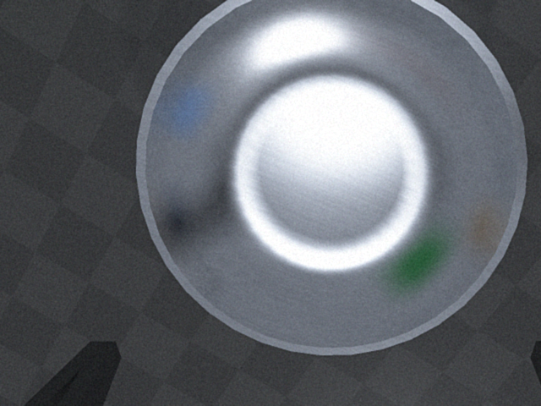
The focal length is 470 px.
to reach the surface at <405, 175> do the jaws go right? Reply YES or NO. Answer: YES
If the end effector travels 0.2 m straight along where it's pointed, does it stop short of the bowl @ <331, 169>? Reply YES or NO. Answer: NO
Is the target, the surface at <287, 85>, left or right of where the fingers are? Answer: left
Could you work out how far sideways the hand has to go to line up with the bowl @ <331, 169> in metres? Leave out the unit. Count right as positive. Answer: +0.002
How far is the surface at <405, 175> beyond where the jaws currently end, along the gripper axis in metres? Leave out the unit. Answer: 0.086
